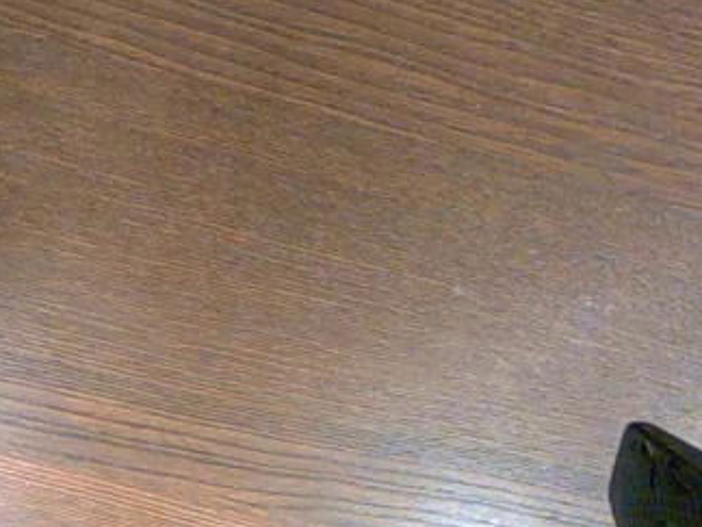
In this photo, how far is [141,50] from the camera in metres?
0.251

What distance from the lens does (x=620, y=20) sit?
0.851ft

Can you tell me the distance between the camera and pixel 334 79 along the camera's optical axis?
258mm

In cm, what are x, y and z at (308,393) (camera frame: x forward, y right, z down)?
(29.3, -1.8, 5.3)

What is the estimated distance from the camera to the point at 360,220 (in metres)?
0.274

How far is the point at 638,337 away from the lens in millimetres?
294

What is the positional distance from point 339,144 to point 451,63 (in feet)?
0.165

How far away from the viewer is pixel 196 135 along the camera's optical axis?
261 millimetres

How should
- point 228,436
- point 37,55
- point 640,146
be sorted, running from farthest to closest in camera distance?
point 228,436 > point 640,146 > point 37,55

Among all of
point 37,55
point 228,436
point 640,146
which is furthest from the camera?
point 228,436

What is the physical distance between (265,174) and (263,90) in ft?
0.105

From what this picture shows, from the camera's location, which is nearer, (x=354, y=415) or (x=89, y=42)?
(x=89, y=42)

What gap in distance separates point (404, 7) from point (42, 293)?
18.0cm

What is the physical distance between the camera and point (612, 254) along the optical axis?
28.4cm

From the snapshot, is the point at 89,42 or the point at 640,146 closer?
the point at 89,42

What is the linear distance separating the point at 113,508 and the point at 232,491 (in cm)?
5.3

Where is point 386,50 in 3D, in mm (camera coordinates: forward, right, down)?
(257, 13, -78)

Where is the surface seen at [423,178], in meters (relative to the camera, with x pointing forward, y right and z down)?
(0.271, 0.027, -0.032)

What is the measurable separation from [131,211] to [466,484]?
0.180 m

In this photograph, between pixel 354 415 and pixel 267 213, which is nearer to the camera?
pixel 267 213

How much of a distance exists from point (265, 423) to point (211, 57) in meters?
0.150

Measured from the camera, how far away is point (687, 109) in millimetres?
270

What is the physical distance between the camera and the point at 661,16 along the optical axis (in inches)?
10.24
